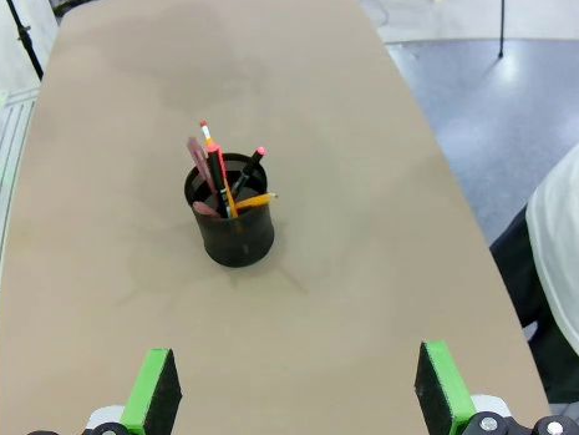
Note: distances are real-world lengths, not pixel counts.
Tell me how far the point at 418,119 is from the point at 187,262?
374mm

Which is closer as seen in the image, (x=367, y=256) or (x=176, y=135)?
(x=367, y=256)

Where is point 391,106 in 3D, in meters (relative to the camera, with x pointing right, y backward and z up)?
(0.148, -0.634, 0.161)

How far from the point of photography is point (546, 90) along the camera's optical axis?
2078mm

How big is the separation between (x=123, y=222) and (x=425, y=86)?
1.869 m

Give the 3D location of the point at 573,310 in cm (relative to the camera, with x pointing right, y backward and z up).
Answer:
(40.3, -54.6, -13.0)

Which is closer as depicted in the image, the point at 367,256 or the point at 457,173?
the point at 367,256

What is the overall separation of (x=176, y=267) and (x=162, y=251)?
0.029 meters

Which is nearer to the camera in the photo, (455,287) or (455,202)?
(455,287)

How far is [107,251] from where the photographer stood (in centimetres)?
51.8

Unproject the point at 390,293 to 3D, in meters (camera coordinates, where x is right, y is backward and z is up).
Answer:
(0.109, -0.476, -0.082)

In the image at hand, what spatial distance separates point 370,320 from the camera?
1.508ft

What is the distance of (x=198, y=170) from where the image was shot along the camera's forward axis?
1.480 feet

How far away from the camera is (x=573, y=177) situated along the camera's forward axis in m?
0.517

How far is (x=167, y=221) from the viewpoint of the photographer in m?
0.538

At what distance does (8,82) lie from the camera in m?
1.640

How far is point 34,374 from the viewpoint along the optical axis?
432 millimetres

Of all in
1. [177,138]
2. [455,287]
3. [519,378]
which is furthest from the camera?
[177,138]

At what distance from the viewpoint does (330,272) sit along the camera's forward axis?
0.493 m

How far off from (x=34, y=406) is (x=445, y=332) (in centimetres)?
45.4

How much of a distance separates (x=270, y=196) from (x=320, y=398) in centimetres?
20.2

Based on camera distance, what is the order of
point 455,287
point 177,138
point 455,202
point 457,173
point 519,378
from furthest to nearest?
point 457,173
point 177,138
point 455,202
point 455,287
point 519,378

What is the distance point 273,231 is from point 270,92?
250 millimetres
